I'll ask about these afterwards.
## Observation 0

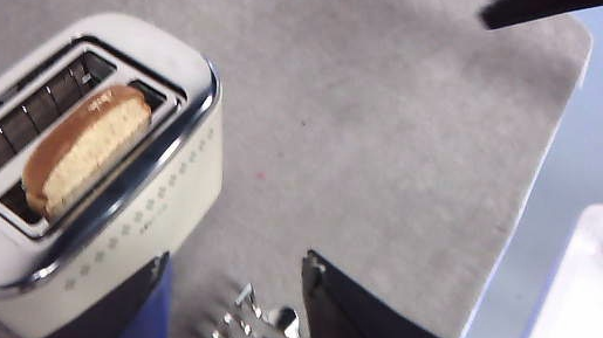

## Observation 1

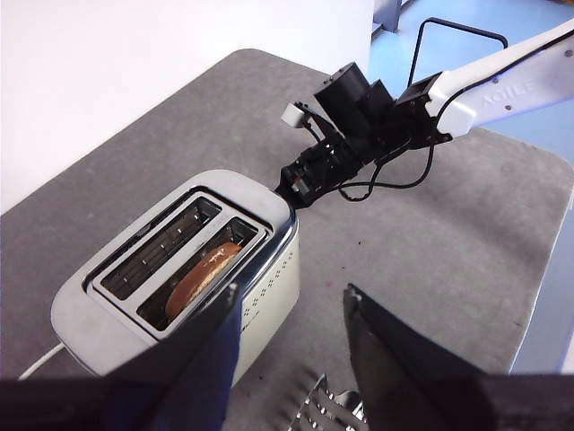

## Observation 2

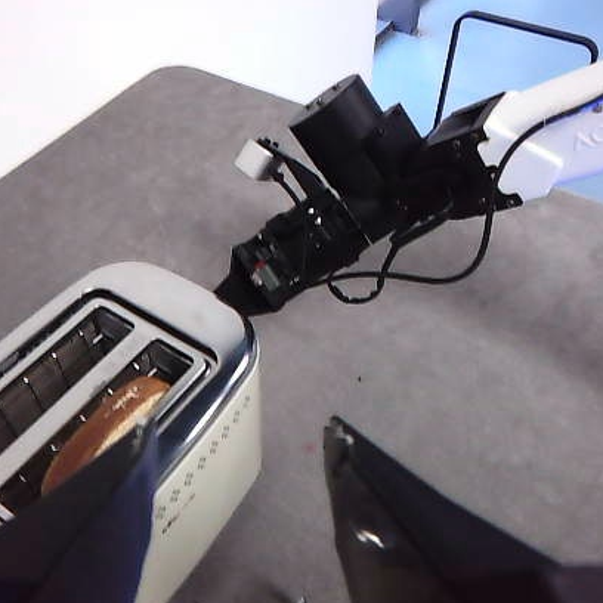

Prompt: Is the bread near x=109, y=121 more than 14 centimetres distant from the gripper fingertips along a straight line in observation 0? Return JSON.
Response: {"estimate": true}

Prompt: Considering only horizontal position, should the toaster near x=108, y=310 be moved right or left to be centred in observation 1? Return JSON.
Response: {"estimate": "right"}

